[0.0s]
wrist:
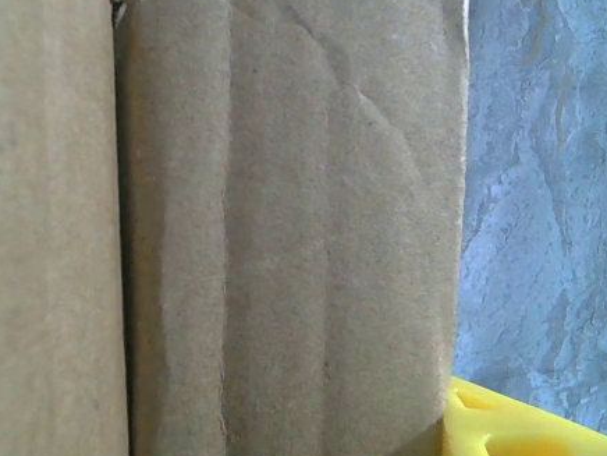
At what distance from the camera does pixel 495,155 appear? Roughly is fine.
That's 9 in.
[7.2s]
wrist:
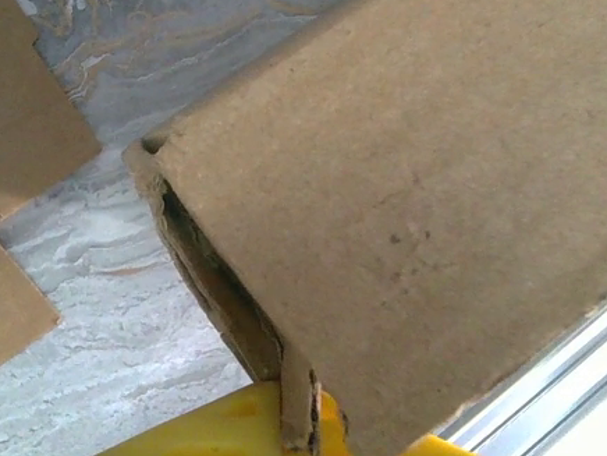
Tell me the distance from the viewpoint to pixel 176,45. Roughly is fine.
It's roughly 9 in from the lens.
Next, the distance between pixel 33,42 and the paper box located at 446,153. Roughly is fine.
Around 7 in.
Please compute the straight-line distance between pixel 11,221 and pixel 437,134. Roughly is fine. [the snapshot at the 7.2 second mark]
Approximately 8 in.
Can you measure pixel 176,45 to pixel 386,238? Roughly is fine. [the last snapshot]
It comes to 7 in.
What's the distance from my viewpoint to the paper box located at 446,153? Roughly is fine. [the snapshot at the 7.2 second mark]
That's 3 in.
